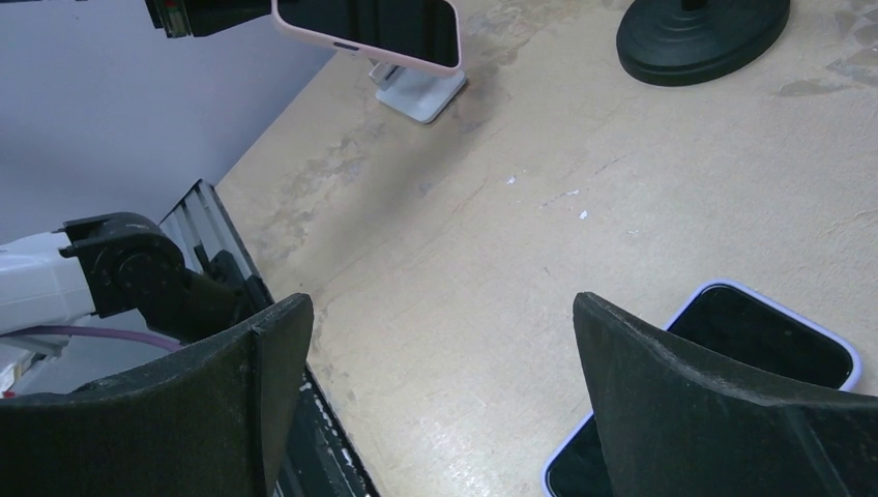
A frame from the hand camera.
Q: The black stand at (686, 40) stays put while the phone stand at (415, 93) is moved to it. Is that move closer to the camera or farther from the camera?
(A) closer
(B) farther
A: A
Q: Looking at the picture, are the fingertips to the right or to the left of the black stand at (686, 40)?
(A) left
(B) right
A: A
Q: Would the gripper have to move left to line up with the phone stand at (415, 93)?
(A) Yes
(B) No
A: A
